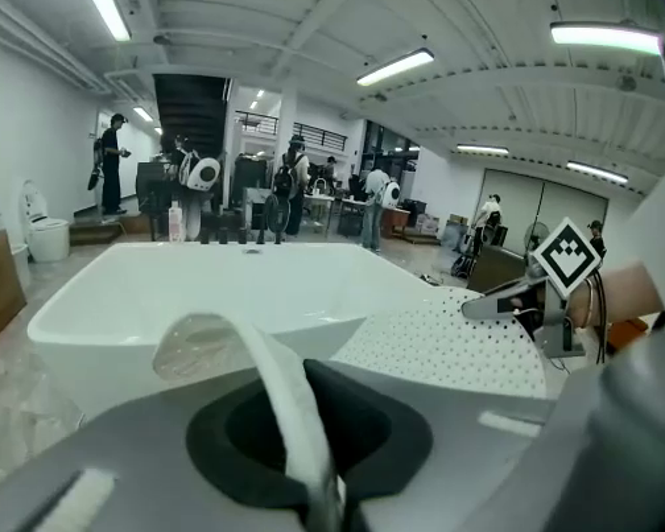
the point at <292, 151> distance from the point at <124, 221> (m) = 2.92
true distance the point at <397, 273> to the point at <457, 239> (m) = 5.90
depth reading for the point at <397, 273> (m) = 1.08
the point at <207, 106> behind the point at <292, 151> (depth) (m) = 0.53
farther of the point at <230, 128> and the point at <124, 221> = point at <230, 128>
